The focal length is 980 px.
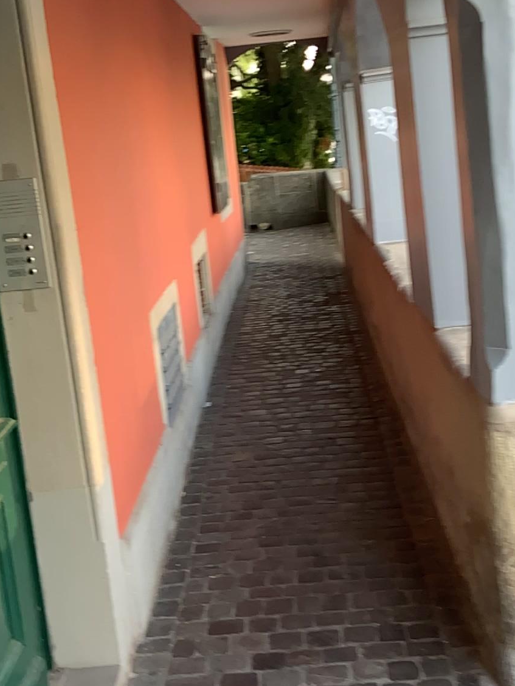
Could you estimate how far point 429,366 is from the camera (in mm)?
3295

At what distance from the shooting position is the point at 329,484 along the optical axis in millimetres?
3904

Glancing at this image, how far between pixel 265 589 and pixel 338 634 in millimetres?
362

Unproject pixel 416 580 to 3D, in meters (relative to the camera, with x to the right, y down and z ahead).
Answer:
(0.50, 0.75, 3.10)

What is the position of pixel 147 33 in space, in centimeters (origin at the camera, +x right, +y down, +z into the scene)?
(-52, -145, 455)

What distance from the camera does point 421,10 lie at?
3.04m

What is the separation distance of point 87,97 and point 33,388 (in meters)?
0.95

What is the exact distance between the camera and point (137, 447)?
3.48 metres

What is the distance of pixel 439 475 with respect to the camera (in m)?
3.40

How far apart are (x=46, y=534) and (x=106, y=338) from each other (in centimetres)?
63

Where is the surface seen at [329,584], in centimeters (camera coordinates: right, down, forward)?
(23, 76, 308)

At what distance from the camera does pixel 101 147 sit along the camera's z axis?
3044 mm

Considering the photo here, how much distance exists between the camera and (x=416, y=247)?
3.24 m

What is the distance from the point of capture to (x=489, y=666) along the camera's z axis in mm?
2524

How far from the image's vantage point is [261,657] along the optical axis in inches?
106
